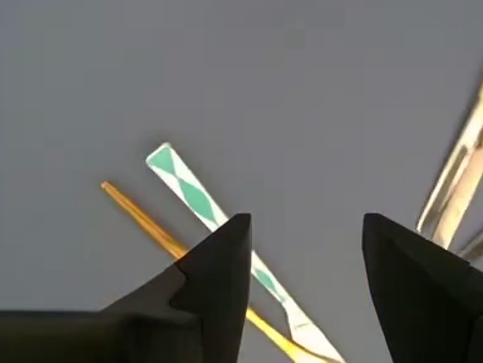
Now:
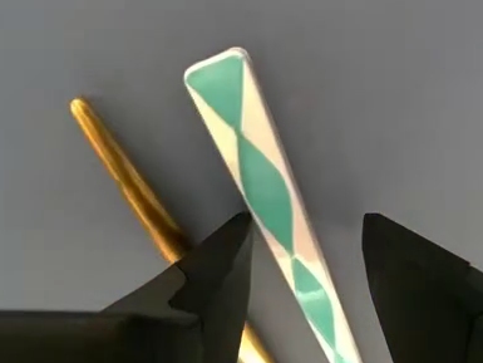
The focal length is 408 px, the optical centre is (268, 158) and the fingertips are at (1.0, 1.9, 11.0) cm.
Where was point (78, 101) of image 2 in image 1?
[105, 182]
